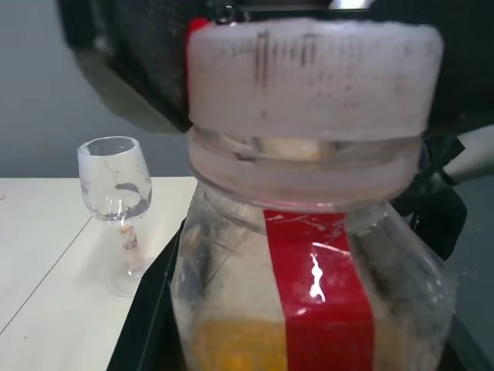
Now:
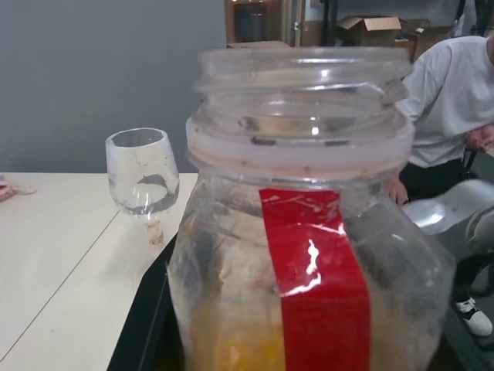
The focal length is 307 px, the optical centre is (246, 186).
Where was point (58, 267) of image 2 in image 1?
[30, 274]
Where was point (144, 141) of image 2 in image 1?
[116, 149]
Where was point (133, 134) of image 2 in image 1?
[105, 142]
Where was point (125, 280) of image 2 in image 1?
[99, 284]
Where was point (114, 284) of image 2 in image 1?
[89, 288]
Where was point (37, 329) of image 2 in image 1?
[10, 337]
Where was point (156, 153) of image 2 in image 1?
[128, 161]
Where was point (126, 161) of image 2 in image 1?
[98, 170]
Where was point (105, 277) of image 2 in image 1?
[79, 283]
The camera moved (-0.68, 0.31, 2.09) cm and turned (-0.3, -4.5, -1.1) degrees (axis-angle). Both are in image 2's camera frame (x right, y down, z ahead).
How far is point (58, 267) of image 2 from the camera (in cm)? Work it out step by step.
Match in image 1: (30, 274)
Lens distortion: small
With the camera's turn undone = (30, 274) rotated by (0.3, 4.5, 1.1) degrees = (63, 264)
Disparity in x = 63 - 58 = 5 px, too small to triangulate
Depth by eye ≈ 37.2 cm
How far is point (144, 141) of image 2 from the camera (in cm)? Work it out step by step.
Match in image 1: (116, 149)
Lens distortion: small
With the camera's turn undone = (116, 149) rotated by (0.3, 4.5, 1.1) degrees = (144, 146)
Disparity in y = 146 - 141 = 5 px, too small to triangulate
Depth by eye ≈ 32.2 cm
